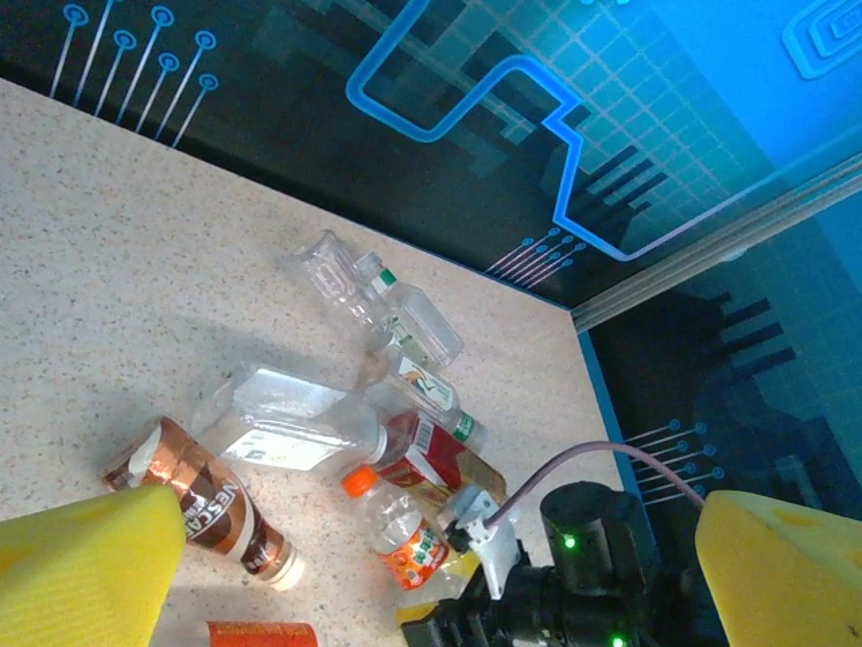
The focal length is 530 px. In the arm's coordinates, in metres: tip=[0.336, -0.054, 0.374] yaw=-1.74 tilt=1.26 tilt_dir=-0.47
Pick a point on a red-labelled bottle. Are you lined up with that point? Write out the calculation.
Red-labelled bottle: at (431, 452)
Spot straight below the gripper: below the image
Error right in the image ≈ 0.256 m
Error up in the image ≈ 0.190 m
Image right, in the arm's axes = (cos(yaw), sin(yaw)) = (cos(-1.74), sin(-1.74)) = (-0.168, -0.986)
Image up, in the arm's axes = (-sin(yaw), cos(yaw)) = (0.986, -0.168)
Move = error right × image right + error up × image up = 0.256 × (-0.168, -0.986) + 0.190 × (0.986, -0.168) = (0.144, -0.284) m
Target = tip + move = (0.336, -0.054) + (0.144, -0.284) = (0.480, -0.338) m
Distance to move = √(0.144² + (-0.284)²) = 0.318 m
Lined up (within 0.02 m)? 0.318 ≥ 0.02, so no
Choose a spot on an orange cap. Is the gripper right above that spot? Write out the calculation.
Orange cap: at (357, 479)
Spot straight below the gripper: below the image
Error right in the image ≈ 0.198 m
Error up in the image ≈ 0.158 m
Image right, in the arm's axes = (cos(yaw), sin(yaw)) = (cos(-1.74), sin(-1.74)) = (-0.168, -0.986)
Image up, in the arm's axes = (-sin(yaw), cos(yaw)) = (0.986, -0.168)
Move = error right × image right + error up × image up = 0.198 × (-0.168, -0.986) + 0.158 × (0.986, -0.168) = (0.123, -0.222) m
Target = tip + move = (0.336, -0.054) + (0.123, -0.222) = (0.459, -0.276) m
Distance to move = √(0.123² + (-0.222)²) = 0.254 m
Lined up (within 0.02 m)? 0.254 ≥ 0.02, so no
